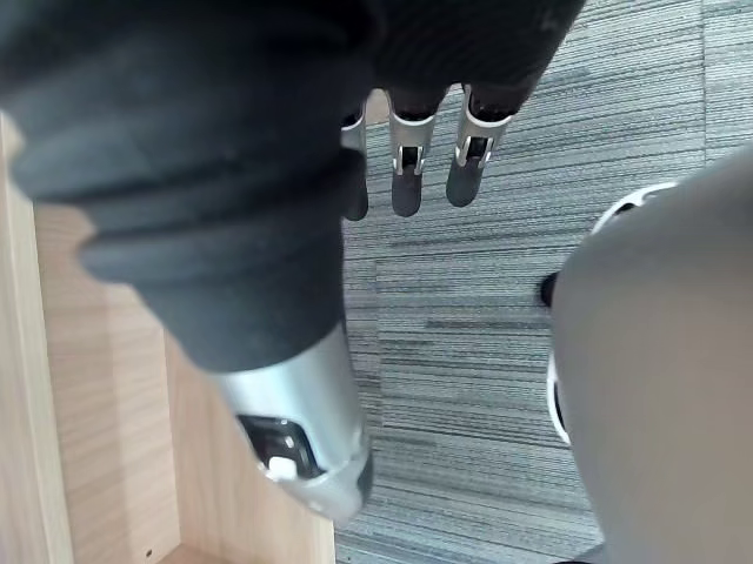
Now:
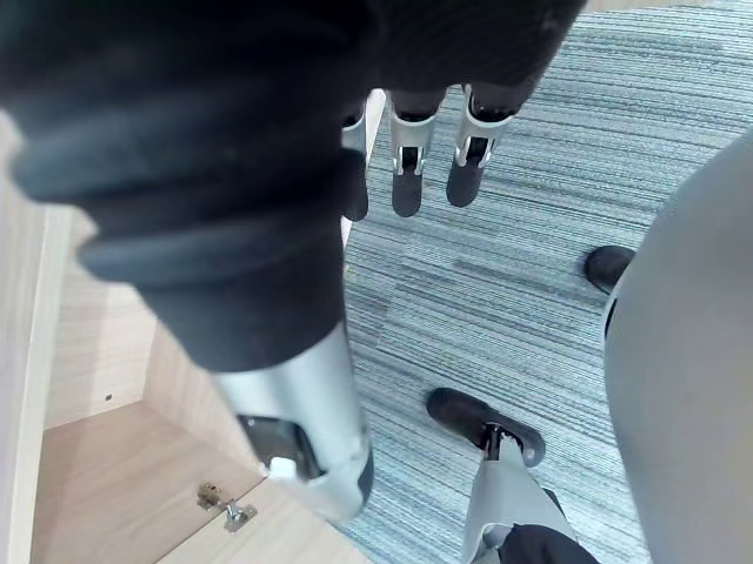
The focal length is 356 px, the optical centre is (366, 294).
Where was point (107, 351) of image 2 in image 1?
[135, 510]
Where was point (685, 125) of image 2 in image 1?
[581, 147]
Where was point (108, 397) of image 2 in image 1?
[149, 553]
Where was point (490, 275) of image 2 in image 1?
[461, 327]
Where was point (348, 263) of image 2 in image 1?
hidden
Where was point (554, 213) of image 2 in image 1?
[496, 256]
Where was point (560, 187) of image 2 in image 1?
[493, 232]
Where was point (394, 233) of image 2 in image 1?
[363, 313]
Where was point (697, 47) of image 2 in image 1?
[566, 76]
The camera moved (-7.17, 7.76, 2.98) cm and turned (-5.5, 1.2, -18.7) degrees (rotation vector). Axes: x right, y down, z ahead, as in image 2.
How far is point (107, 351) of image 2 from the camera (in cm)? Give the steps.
In image 1: (135, 510)
Lens distortion: small
Corrected for the turn = (135, 510) rotated by (5.5, -1.2, 18.7) degrees = (84, 387)
Shift in y = 387 - 351 = 36 px
Pixels from centre = 387 - 294 = 93 px
Depth = (focal length * move down - pixels from centre * move ahead) / shift = (356 * 7.76 - 93 * 2.98) / 36 = (2762.56 - 277.14) / 36 = 2485.42 / 36 = 69.0 cm
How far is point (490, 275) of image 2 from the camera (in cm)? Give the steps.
In image 1: (461, 327)
Lens distortion: small
Corrected for the turn = (461, 327) rotated by (5.5, -1.2, 18.7) degrees = (443, 320)
Shift in x = 443 - 490 = -47 px
Pixels from centre = 443 - 366 = 77 px
Depth = (focal length * move right - pixels from centre * move ahead) / shift = (356 * (-7.17) - 77 * 2.98) / (-47) = (-2552.52 - 229.46) / (-47) = -2781.98 / (-47) = 59.2 cm
